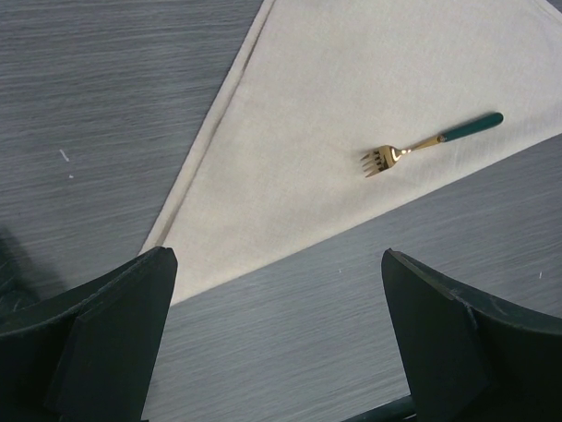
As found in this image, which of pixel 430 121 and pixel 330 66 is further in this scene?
pixel 430 121

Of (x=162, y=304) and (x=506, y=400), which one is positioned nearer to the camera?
(x=506, y=400)

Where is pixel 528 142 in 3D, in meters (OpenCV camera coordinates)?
(0.298, -0.082, 0.428)

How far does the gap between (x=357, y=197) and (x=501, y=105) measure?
0.207 meters

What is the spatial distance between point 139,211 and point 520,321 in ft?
0.996

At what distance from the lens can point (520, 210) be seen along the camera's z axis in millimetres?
438

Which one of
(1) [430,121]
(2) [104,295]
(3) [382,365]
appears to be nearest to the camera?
(2) [104,295]

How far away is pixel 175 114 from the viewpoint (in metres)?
0.318

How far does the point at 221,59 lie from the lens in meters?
0.323

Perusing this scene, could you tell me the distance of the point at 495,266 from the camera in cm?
43.9

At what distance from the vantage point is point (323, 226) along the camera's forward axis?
0.369m

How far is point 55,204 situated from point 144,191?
7.1 centimetres

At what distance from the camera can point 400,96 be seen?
37.3cm

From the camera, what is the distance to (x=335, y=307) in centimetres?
38.6

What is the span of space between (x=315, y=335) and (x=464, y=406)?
31.4 centimetres

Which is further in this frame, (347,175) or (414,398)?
(347,175)

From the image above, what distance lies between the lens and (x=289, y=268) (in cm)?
36.5

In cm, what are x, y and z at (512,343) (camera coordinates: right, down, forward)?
(4.2, 2.4, 6.5)

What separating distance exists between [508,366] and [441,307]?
0.027m

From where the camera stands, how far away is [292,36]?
1.101 feet

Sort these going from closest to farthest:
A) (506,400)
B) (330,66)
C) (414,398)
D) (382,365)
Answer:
(506,400), (414,398), (330,66), (382,365)

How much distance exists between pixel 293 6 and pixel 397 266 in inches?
11.54

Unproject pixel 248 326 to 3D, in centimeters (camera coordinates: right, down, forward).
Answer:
(-3.2, 11.5, 36.1)
